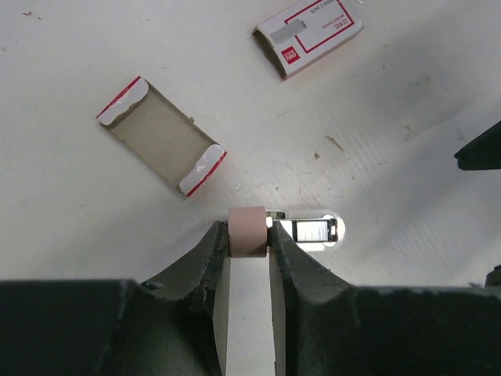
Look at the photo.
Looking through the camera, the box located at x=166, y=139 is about 196 mm away.
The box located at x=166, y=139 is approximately 39 mm in width.
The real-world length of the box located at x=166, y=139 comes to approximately 75 mm.
